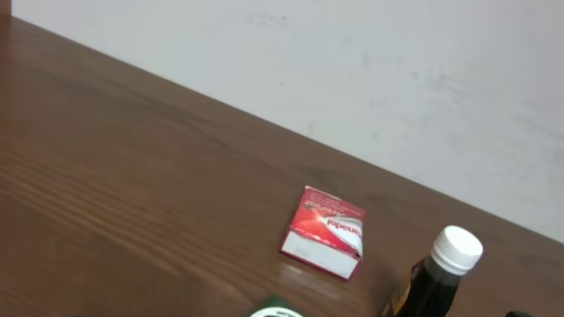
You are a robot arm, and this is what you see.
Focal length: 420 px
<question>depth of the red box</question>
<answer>37.0 cm</answer>
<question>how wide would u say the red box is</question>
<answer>6.5 cm</answer>
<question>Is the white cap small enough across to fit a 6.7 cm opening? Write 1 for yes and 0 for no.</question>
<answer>1</answer>
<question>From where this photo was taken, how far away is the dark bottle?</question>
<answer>29.8 cm</answer>
